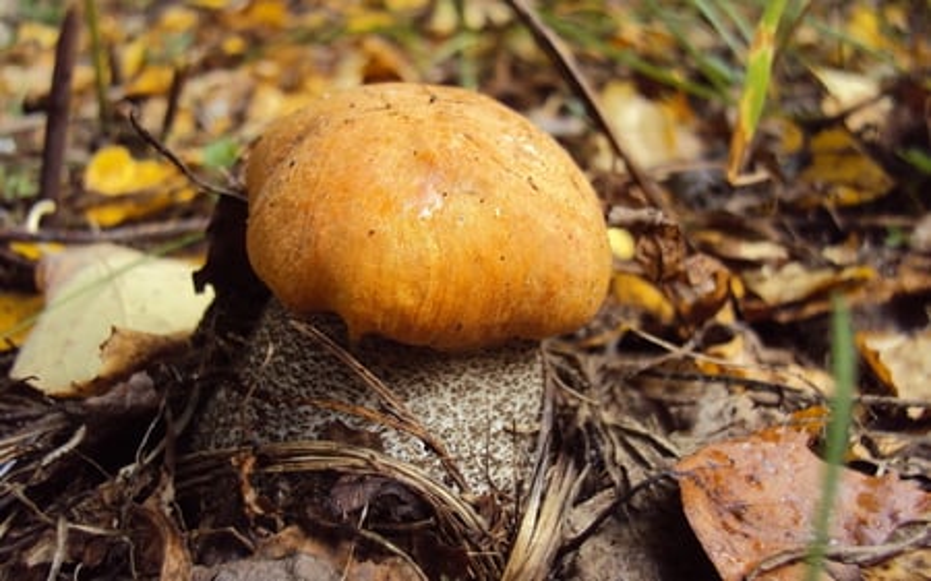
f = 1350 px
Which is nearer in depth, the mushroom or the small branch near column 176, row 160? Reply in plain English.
The nearer to the camera, of the mushroom and the small branch near column 176, row 160, is the mushroom.
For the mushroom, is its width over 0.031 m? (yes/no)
Yes.
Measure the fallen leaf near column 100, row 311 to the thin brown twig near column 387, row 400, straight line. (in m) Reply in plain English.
Measured in 3D, the distance from the fallen leaf near column 100, row 311 to the thin brown twig near column 387, row 400 is 0.077 m.
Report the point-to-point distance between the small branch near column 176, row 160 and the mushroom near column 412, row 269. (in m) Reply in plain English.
The distance of the small branch near column 176, row 160 from the mushroom near column 412, row 269 is about 0.071 m.
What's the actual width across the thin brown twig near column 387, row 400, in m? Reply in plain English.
A grasp on the thin brown twig near column 387, row 400 requires a jaw opening of about 0.002 m.
